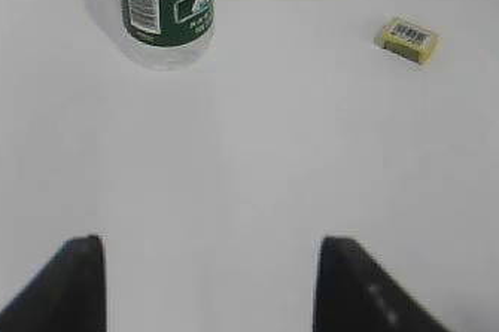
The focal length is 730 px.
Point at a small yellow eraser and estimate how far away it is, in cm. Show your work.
Position in the image: (402, 37)
Opposite edges: (382, 28), (434, 51)
Apparent size = √((434 − 382)² + (51 − 28)²) = 57 px
True size ≈ 3.6 cm
Distance = focal length × true size ÷ apparent size = 730 × 3.6 ÷ 57 = 46.1 cm
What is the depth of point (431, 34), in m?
0.475
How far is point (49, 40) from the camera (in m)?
0.495
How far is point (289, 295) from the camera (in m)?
0.372
